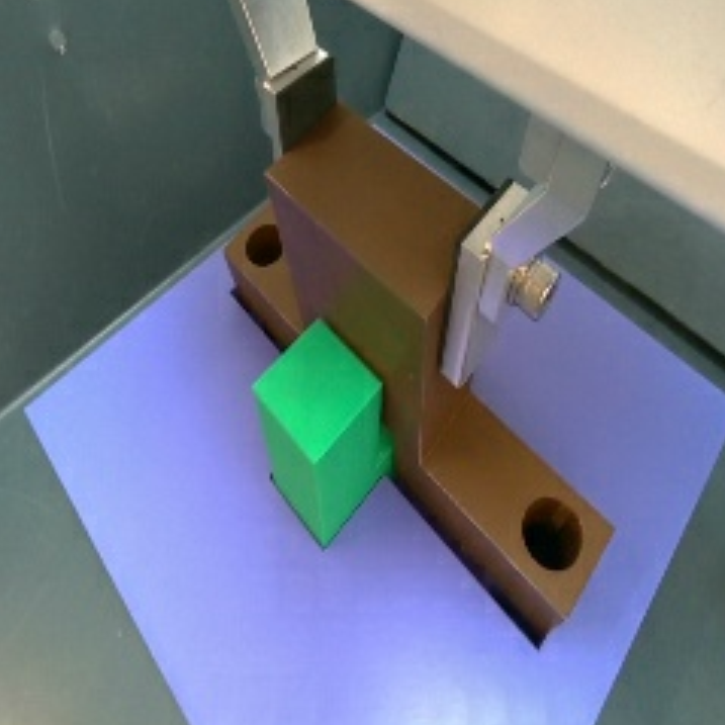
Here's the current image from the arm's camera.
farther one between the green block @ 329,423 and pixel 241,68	pixel 241,68
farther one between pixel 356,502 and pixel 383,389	pixel 356,502
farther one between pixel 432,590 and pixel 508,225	pixel 432,590
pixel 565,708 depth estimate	6.3 in
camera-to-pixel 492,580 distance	7.1 in
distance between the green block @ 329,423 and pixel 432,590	2.7 in
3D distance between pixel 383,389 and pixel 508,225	2.6 in
